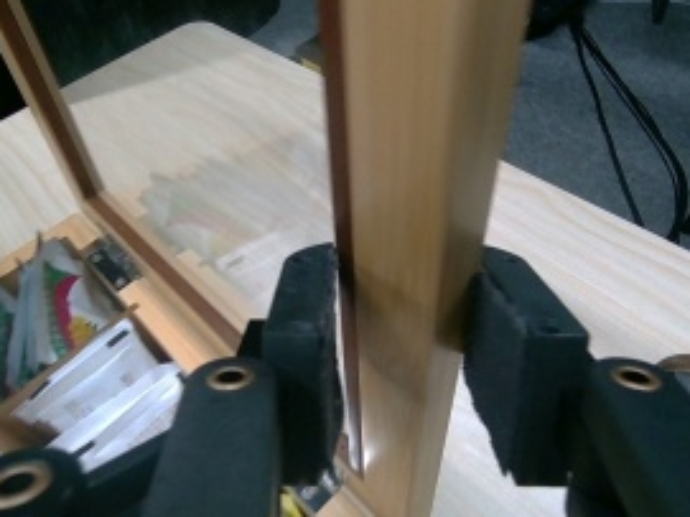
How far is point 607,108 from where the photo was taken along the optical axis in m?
1.38

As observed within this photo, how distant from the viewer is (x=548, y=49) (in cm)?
156.2

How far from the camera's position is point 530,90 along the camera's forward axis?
1454 mm

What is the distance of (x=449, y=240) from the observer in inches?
2.94

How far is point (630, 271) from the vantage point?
12.50 inches

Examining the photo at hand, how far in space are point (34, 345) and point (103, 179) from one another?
82mm

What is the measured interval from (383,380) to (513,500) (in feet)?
0.58

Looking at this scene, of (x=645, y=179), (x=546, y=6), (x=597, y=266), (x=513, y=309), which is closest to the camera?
(x=513, y=309)

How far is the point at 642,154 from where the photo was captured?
4.145 ft

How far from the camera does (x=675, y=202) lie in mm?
1160

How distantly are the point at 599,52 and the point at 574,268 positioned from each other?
1428mm

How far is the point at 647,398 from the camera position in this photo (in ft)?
0.21

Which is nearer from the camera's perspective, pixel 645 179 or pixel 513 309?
pixel 513 309

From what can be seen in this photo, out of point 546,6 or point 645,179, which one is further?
point 546,6

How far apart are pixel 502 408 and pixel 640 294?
269 mm

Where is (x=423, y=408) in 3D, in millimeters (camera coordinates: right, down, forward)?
(14, 27, 99)

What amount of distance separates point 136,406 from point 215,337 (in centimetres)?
4.4

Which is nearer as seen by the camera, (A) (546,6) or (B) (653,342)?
(B) (653,342)

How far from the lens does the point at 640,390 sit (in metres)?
0.07

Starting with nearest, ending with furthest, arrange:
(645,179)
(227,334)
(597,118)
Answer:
1. (227,334)
2. (645,179)
3. (597,118)

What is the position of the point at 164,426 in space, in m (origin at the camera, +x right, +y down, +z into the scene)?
(-0.073, 0.068, 0.226)

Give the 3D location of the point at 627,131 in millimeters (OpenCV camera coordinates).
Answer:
(681, -307, 1316)
